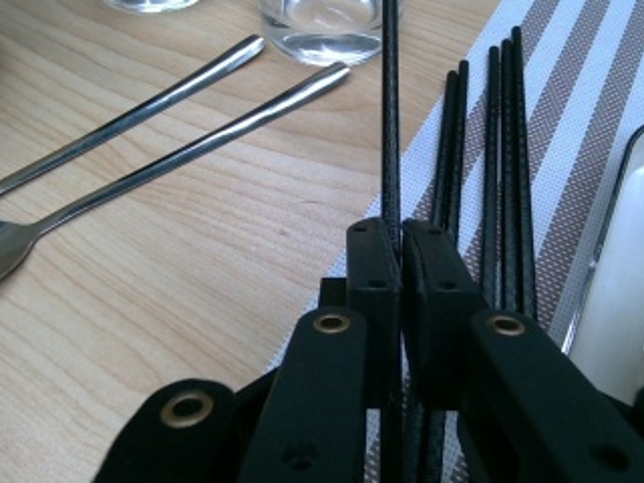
Estimate the distance between the camera and the point at (200, 230). Round it. -> 16 centimetres
Depth estimate for the striped placemat at (586, 91), please. Round it. -> 18 centimetres
Please tell me the depth of the point at (186, 323) as seen from the camera. Round it. -> 14 centimetres
